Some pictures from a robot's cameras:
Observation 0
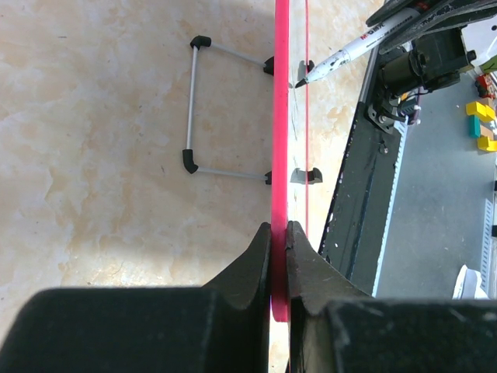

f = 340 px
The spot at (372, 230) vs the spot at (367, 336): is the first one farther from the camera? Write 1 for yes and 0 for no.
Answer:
1
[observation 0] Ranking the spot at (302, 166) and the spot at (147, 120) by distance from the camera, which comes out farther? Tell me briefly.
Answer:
The spot at (302, 166) is the farther one.
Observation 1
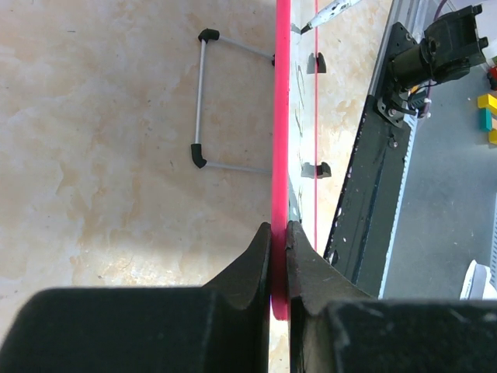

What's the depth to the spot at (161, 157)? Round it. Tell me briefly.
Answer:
34 centimetres, roughly.
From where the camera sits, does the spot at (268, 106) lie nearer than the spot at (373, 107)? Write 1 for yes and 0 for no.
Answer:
1
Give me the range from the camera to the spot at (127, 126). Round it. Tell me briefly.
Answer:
About 33 centimetres from the camera.
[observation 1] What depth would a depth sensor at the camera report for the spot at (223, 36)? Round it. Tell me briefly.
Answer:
Depth: 40 centimetres.
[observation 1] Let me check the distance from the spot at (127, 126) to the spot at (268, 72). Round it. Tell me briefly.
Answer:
Straight line: 19 centimetres.
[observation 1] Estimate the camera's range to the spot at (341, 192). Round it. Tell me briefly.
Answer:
It's 47 centimetres away.
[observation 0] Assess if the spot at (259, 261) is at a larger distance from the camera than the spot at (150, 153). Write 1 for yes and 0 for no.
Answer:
0
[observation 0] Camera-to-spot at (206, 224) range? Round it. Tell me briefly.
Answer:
I'd estimate 36 centimetres.
